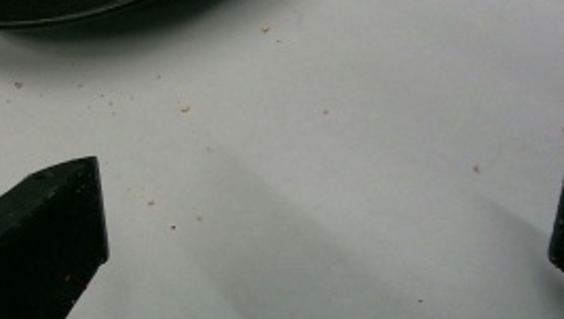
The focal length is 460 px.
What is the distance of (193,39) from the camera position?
0.161 meters

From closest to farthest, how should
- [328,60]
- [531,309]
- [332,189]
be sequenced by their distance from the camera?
[531,309], [332,189], [328,60]

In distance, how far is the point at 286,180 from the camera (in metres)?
0.126

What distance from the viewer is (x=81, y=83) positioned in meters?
0.161

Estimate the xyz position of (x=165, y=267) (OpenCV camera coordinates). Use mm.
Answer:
(-30, 28, 121)

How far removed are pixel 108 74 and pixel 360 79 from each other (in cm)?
8.8

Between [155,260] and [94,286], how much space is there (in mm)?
17

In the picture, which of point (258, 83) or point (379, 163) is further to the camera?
point (258, 83)

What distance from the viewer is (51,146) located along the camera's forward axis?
14.9 cm

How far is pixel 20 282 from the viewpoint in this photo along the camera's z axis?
6.3 cm

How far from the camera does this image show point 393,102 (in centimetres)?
13.2

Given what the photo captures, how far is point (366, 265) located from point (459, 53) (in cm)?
7.0

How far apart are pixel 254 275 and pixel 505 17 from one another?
0.108m

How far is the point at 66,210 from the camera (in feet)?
0.243

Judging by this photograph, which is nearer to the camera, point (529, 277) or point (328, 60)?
point (529, 277)

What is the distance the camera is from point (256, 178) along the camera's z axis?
12.9 centimetres

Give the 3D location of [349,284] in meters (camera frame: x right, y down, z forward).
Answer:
(0.016, 0.029, 0.110)

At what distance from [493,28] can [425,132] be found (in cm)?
4.3

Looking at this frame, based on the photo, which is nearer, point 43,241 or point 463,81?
point 43,241

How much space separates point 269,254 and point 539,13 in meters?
0.109

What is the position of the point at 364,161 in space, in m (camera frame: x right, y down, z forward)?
(0.022, 0.000, 0.125)

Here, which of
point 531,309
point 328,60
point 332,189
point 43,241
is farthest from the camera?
point 328,60

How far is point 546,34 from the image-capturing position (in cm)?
13.3
